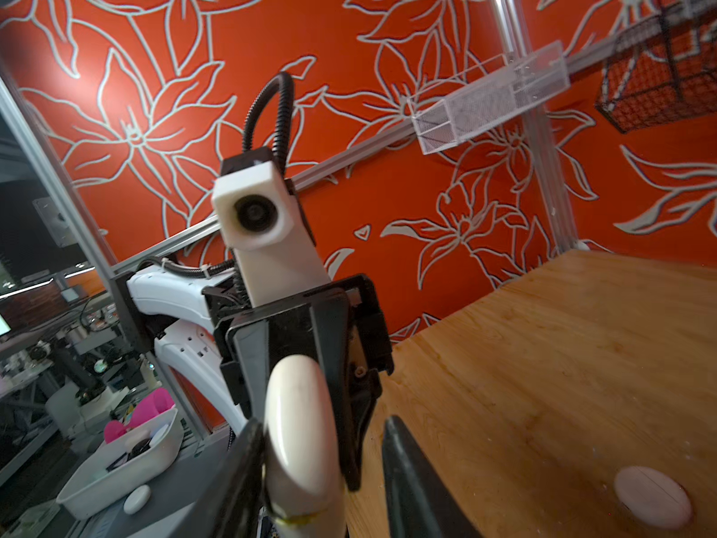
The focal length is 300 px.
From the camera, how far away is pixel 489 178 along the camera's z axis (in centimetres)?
79.8

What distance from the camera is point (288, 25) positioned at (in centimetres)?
60.7

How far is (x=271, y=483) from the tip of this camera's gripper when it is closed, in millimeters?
21

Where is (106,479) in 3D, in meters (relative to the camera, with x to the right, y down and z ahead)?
(-0.523, 0.407, 0.577)

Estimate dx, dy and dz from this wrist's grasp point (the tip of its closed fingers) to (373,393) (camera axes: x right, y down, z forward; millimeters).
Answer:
(18, 16, 75)

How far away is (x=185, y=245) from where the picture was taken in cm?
60.8

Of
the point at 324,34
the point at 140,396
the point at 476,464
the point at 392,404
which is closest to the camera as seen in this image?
the point at 476,464

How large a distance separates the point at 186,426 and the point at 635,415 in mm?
873

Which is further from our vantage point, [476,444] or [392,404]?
[392,404]

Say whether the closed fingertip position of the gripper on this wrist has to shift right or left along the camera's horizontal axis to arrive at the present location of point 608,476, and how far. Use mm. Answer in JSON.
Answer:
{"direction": "right", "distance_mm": 276}

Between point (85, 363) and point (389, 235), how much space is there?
1.174 m

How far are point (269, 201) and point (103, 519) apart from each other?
80.1 centimetres

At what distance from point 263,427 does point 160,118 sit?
27.93 inches

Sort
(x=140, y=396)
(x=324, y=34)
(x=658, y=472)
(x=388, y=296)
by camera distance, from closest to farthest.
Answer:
(x=658, y=472)
(x=324, y=34)
(x=388, y=296)
(x=140, y=396)

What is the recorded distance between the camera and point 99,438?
958 mm

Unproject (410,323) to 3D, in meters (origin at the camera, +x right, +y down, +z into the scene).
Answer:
(0.131, 0.133, 0.813)

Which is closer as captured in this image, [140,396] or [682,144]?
[682,144]

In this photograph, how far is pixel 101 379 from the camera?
1.031 metres

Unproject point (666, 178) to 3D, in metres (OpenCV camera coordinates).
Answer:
(0.563, -0.157, 0.620)

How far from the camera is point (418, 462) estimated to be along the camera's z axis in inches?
3.04

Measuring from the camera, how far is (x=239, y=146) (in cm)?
62.5

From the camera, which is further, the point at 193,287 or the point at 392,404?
the point at 392,404

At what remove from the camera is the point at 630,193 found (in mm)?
689

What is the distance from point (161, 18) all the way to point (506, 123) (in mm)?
798

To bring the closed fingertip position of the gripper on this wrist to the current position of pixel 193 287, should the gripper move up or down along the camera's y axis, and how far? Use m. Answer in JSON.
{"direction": "up", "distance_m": 0.026}

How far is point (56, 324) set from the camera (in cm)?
66.1

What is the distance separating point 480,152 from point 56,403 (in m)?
1.671
